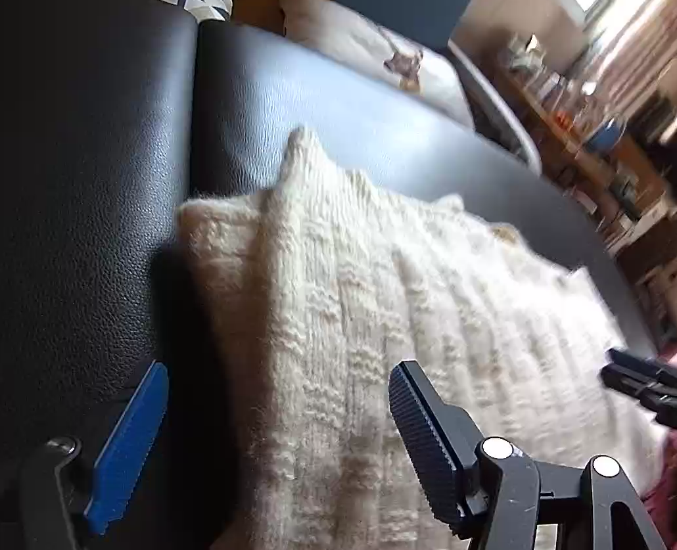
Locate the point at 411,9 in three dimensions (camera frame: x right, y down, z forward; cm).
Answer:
(21.0, -65.7, 84.9)

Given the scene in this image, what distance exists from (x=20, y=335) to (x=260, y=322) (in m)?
0.097

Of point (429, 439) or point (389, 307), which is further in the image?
point (389, 307)

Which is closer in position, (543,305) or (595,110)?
(543,305)

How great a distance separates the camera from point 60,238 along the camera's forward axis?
0.149 metres

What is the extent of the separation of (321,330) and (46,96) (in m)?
0.214

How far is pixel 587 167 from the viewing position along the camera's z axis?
1169 millimetres

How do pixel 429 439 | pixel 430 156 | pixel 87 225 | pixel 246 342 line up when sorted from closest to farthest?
pixel 429 439 < pixel 246 342 < pixel 87 225 < pixel 430 156

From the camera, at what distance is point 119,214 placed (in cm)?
17.4

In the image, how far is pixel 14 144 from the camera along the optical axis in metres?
0.154

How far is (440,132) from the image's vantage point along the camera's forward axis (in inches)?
18.48

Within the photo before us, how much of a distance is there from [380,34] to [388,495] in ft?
2.854

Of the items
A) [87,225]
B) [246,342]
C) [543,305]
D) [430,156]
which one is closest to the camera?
[246,342]

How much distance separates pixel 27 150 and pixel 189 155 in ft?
0.321

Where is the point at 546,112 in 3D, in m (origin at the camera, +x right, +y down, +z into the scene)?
(0.729, -0.530, 1.168)

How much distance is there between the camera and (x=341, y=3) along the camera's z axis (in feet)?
2.576

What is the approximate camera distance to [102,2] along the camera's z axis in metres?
0.258

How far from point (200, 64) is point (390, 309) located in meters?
0.251

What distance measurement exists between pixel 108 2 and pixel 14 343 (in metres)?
0.327

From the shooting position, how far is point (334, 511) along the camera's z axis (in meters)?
0.113

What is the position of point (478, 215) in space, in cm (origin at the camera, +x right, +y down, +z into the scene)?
(14.5, -5.9, 39.7)

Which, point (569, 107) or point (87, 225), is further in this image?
point (569, 107)

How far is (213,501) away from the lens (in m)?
0.133
